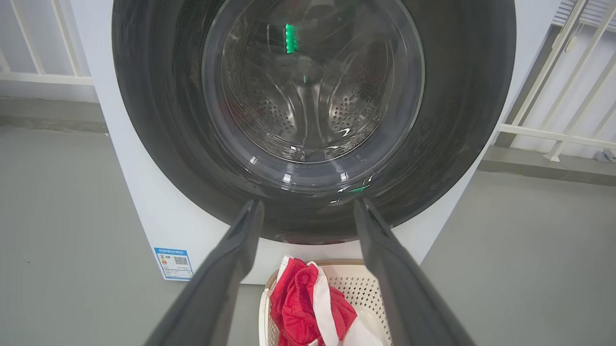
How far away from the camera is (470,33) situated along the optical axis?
9.70 inches

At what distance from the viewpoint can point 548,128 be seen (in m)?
1.272

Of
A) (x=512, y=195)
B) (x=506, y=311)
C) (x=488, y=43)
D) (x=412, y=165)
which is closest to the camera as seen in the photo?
(x=488, y=43)

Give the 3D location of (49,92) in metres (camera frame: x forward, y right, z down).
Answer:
(1.016, -1.203, -0.343)

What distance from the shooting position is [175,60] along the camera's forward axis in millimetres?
278

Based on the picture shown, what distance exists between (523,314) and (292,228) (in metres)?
0.648

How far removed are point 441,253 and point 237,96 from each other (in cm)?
73.1

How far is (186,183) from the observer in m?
0.349

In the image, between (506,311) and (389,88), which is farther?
(506,311)

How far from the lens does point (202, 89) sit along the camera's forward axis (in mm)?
316

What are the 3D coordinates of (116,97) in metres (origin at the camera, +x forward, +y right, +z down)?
(0.312, -0.264, -0.094)

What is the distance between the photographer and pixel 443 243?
742 millimetres

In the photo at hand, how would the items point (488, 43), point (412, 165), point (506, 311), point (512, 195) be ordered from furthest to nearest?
point (512, 195) → point (506, 311) → point (412, 165) → point (488, 43)

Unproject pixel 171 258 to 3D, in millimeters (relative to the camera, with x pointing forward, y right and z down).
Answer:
(494, -294, 200)

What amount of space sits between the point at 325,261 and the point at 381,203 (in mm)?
201

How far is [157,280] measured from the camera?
0.547 metres

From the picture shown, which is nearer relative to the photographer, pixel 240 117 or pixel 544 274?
pixel 240 117

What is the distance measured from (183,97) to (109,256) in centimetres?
55.7

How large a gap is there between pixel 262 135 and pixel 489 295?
71.2 centimetres

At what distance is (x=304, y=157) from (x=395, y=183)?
0.151 metres

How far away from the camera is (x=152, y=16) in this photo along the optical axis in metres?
0.243

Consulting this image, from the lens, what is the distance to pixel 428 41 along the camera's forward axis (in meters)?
0.265

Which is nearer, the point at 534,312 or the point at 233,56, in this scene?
the point at 233,56
